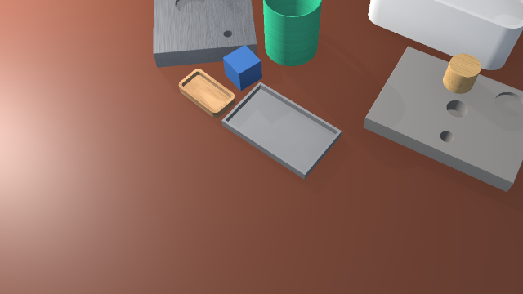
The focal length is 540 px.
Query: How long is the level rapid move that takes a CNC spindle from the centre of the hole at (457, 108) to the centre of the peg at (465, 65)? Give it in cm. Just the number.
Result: 4.5
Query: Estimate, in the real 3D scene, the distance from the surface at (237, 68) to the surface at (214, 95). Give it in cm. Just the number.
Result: 5.1
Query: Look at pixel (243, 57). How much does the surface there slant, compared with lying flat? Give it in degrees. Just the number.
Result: 0
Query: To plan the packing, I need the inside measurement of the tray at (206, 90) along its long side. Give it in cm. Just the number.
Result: 6.8
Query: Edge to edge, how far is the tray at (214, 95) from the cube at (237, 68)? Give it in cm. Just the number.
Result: 1.5
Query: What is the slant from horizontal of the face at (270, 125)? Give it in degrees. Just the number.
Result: 0
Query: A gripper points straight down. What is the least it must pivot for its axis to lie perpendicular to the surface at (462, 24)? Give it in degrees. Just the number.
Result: 90
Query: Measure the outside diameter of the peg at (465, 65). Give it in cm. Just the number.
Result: 3.9
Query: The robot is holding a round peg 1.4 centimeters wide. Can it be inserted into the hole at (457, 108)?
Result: yep
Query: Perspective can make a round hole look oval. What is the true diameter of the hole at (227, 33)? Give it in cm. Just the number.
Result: 1.3
